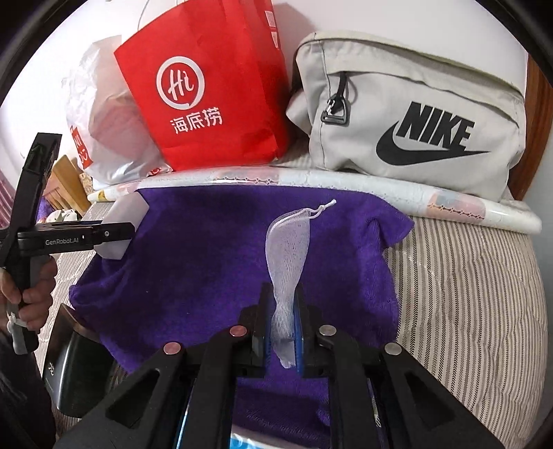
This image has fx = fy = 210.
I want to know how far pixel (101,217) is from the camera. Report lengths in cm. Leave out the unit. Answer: 33.6
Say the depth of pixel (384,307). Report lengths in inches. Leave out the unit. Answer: 4.8
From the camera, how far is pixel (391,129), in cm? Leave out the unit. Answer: 17.7
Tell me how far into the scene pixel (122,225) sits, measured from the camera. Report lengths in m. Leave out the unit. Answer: 0.177
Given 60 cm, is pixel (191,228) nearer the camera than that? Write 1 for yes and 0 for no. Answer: 1
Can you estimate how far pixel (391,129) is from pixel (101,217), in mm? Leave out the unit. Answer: 527
